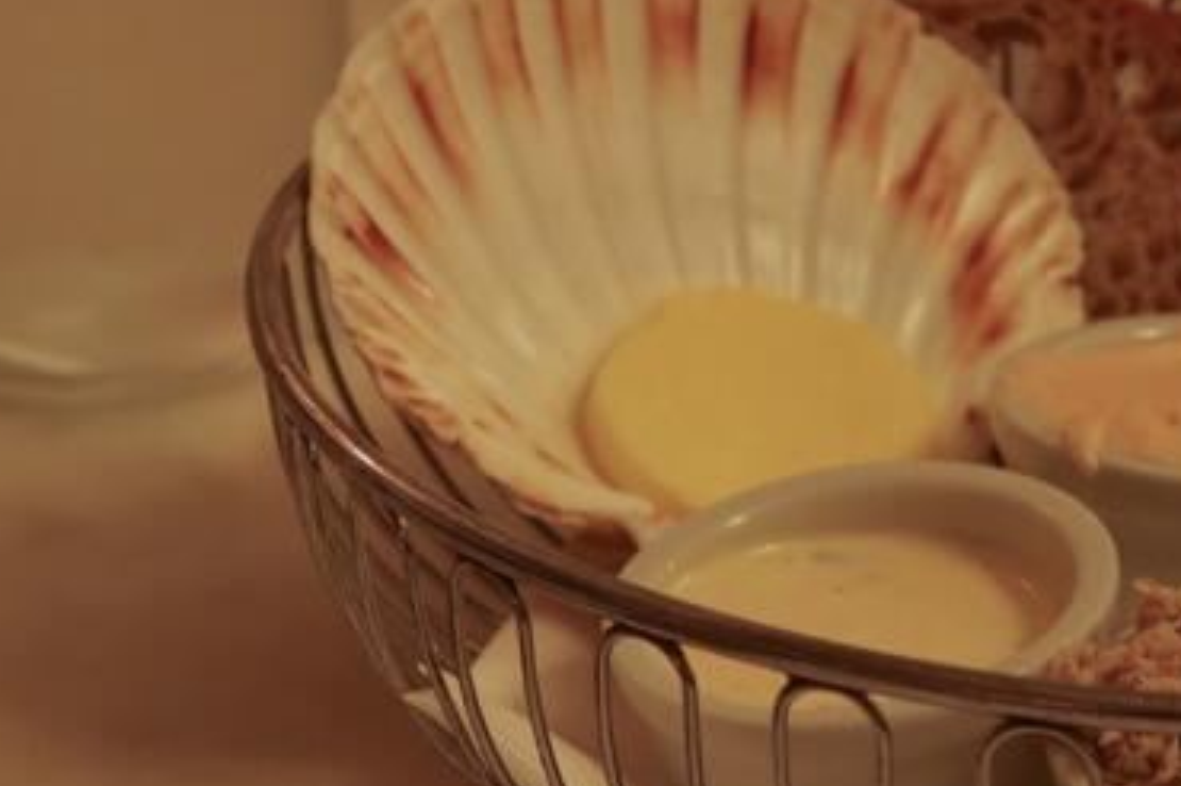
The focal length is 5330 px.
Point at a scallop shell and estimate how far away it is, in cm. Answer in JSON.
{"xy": [662, 183], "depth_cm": 73.5}
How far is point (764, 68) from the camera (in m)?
0.74
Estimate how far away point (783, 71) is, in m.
0.74
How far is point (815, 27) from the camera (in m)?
0.74
